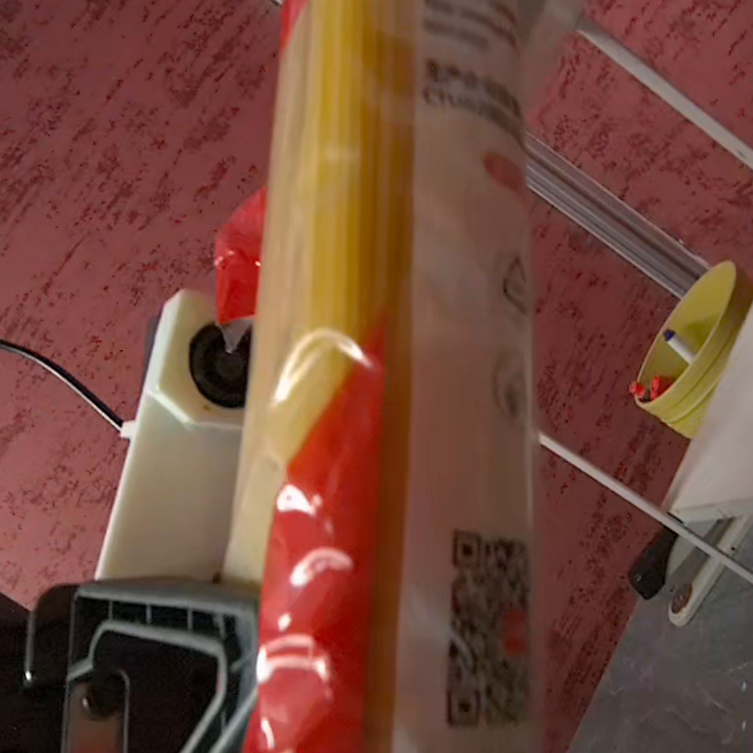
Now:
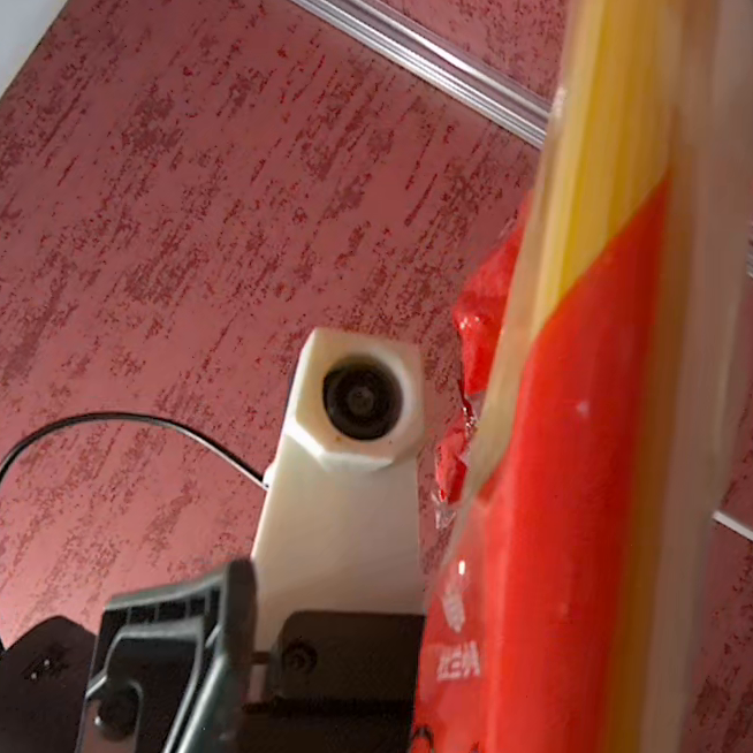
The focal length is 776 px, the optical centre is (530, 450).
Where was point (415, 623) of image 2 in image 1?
moved
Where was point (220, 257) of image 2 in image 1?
[68, 176]
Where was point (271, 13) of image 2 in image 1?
out of view
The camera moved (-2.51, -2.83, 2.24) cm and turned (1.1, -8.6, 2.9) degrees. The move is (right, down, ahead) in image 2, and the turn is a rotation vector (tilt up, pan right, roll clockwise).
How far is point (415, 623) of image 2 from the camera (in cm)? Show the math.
In image 1: it moved, so can't triangulate
Estimated depth ~ 19.2 cm
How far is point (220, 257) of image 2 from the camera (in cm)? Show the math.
In image 1: (68, 176)
Lens distortion: small, but non-square pixels can throw off triangulation
Estimated depth ~ 78.3 cm
